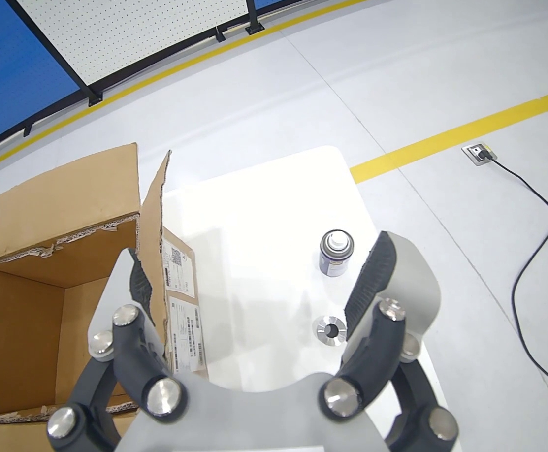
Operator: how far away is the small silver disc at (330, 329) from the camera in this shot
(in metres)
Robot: 0.321 m
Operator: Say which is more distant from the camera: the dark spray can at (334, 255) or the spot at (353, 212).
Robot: the spot at (353, 212)
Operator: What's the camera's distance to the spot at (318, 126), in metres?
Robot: 1.347 m
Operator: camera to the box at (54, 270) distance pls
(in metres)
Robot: 0.387 m
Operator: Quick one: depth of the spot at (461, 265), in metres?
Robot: 0.877 m
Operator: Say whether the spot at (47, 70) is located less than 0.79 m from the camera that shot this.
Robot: nope
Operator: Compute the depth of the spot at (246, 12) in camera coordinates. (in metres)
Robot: 1.825 m
